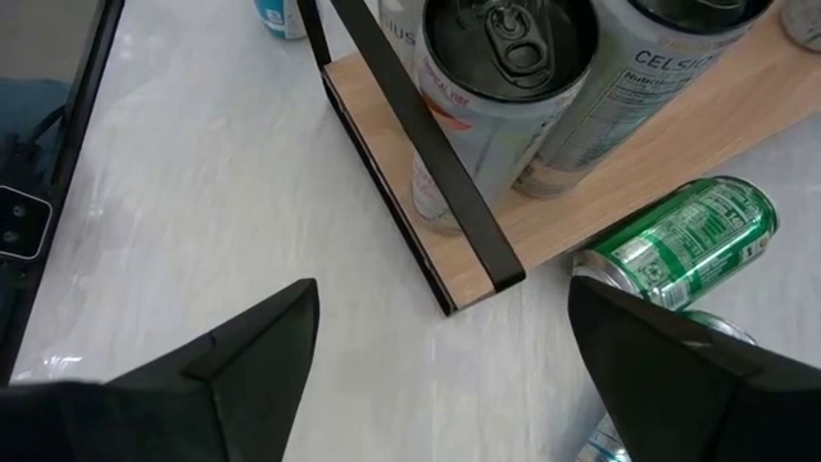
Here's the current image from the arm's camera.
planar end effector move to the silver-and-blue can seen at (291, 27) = left by 104 millimeters, then up by 94 millimeters
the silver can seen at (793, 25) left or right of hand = right
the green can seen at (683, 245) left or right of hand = right
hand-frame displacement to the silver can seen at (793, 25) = right by 272 millimeters, then up by 91 millimeters, then forward by 237 millimeters
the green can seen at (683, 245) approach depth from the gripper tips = 134 millimeters
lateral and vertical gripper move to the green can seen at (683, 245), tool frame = right by 158 millimeters, then down by 40 millimeters
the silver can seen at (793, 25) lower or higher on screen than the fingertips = higher
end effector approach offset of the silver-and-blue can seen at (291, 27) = 276 millimeters
